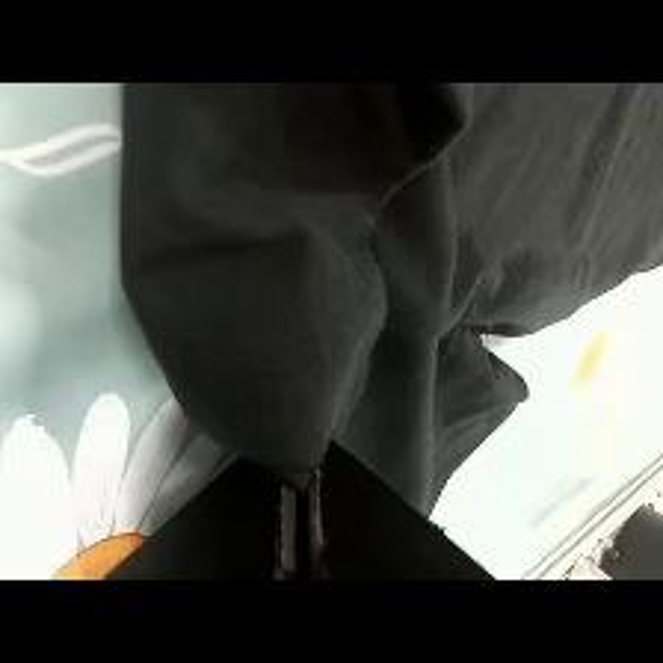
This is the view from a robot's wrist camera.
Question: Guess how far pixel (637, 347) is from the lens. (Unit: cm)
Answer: roughly 46.5 cm

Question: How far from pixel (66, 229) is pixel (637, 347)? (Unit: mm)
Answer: roughly 420 mm

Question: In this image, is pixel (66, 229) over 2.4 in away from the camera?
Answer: yes

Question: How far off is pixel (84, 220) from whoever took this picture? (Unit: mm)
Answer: roughly 141 mm

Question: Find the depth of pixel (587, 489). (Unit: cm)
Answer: roughly 52.8 cm

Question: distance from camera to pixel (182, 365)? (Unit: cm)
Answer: roughly 16.9 cm

